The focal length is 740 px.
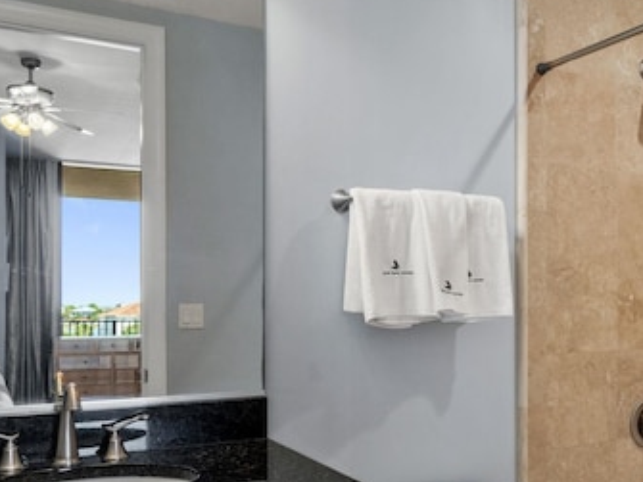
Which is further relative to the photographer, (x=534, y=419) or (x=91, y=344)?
(x=534, y=419)

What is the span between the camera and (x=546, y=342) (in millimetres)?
2262

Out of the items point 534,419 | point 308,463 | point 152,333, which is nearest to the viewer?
point 308,463

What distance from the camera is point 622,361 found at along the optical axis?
2382mm

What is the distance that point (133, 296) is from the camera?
6.07 feet

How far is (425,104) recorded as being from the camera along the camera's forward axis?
216 centimetres

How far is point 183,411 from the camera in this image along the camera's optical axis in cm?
185

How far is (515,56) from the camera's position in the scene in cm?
228

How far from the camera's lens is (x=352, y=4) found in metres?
2.08

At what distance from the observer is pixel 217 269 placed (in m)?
1.90

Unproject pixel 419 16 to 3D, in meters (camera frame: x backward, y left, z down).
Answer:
(-2.17, -0.29, -0.65)

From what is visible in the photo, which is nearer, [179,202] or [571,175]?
[179,202]

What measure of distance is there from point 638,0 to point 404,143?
111 cm

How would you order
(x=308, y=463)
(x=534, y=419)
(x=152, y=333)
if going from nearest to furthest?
(x=308, y=463)
(x=152, y=333)
(x=534, y=419)

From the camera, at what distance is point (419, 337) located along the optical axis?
210cm

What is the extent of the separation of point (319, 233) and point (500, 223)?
1.69 feet

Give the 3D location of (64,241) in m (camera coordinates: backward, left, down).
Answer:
(-1.80, 0.58, 0.00)

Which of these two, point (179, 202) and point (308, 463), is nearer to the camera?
point (308, 463)

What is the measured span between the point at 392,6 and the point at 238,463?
131cm

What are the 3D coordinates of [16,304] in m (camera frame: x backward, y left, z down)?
(-1.75, 0.66, 0.14)

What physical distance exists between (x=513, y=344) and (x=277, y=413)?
77 centimetres

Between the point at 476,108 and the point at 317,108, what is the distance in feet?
1.71

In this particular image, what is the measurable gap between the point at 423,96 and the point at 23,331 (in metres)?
1.20
